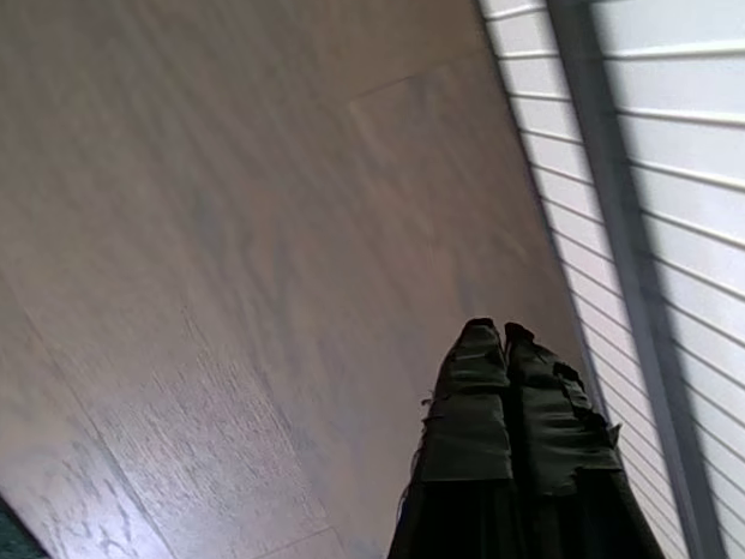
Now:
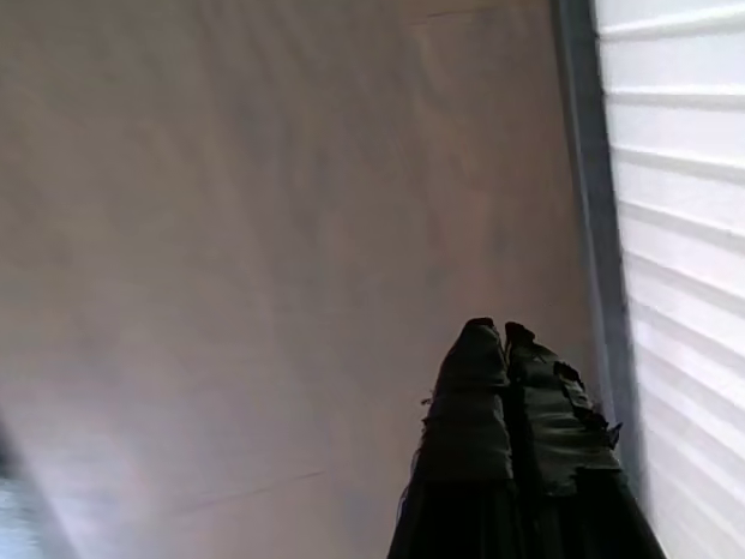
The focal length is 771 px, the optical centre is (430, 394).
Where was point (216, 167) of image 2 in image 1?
[181, 270]
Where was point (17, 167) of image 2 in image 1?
[2, 300]
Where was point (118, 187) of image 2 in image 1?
[94, 303]
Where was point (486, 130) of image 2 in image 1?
[433, 191]
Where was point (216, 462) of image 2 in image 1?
[228, 532]
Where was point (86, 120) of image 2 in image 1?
[56, 249]
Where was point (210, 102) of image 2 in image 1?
[165, 213]
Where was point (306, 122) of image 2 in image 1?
[258, 215]
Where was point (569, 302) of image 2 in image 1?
[544, 338]
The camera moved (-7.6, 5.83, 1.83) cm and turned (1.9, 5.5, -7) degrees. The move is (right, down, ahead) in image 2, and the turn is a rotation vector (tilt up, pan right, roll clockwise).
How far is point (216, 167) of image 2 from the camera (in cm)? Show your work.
Same point in image 1: (181, 270)
Lens distortion: small
With the camera's turn undone = (181, 270) rotated by (-1.9, -5.5, 7) degrees = (114, 257)
Disparity in x = 114 − 216 = -102 px
Pixels from centre = 114 − 430 = -316 px
Depth = (focal length × move right − pixels from centre × move ahead) ÷ disparity = (771 × (-7.6) − (-316) × 1.83) ÷ (-102) = (-5859.6 − (-578.28)) ÷ (-102) = -5281.32 ÷ (-102) = 51.8 cm
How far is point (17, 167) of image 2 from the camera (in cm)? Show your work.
Same point in image 1: (2, 300)
Lens distortion: small
With the camera's turn undone = (2, 300) rotated by (-1.9, -5.5, 7) degrees = (-84, 262)
Disparity in x = -84 − 17 = -101 px
Pixels from centre = -84 − 430 = -514 px
Depth = (focal length × move right − pixels from centre × move ahead) ÷ disparity = (771 × (-7.6) − (-514) × 1.83) ÷ (-101) = (-5859.6 − (-940.62)) ÷ (-101) = -4918.98 ÷ (-101) = 48.7 cm
